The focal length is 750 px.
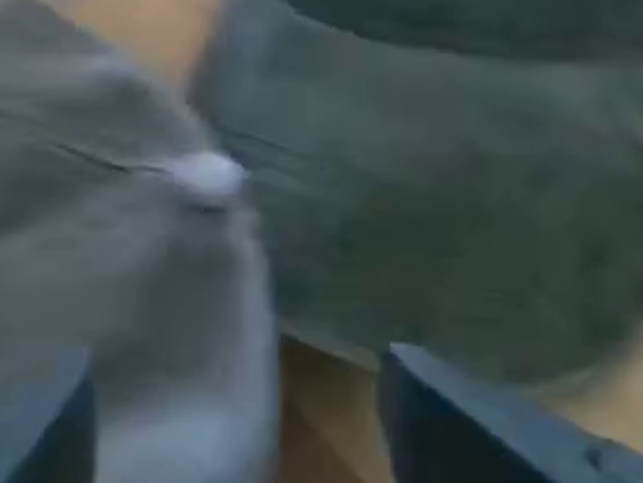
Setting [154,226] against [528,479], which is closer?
[528,479]

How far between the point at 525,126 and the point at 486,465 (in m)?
0.111

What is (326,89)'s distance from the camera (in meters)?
0.183

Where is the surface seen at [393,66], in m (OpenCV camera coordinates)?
(0.016, -0.040, 0.178)

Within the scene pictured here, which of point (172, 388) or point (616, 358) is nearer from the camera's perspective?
point (172, 388)

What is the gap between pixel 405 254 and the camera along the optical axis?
17.6 centimetres

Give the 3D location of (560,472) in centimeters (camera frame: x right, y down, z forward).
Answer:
(2.1, 2.1, 7.3)

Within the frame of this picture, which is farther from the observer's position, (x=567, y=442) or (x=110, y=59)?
(x=110, y=59)

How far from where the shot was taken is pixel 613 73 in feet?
0.600

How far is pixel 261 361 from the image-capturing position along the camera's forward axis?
158mm

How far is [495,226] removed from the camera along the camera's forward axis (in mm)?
176

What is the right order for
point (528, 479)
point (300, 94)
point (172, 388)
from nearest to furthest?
point (528, 479) < point (172, 388) < point (300, 94)

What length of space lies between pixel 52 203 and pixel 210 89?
5.6 centimetres

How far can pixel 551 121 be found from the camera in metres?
0.178

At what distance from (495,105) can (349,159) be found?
3.4 cm

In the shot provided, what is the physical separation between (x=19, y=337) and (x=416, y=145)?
0.338 feet

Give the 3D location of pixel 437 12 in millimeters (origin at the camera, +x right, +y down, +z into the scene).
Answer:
(25, -52, 178)

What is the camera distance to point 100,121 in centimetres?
18.6

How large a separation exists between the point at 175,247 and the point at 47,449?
10.3 centimetres

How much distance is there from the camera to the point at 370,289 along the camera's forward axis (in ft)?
0.579

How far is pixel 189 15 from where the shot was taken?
0.259m

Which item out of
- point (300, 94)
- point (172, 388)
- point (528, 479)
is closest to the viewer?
point (528, 479)

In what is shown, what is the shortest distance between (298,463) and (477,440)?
126 millimetres
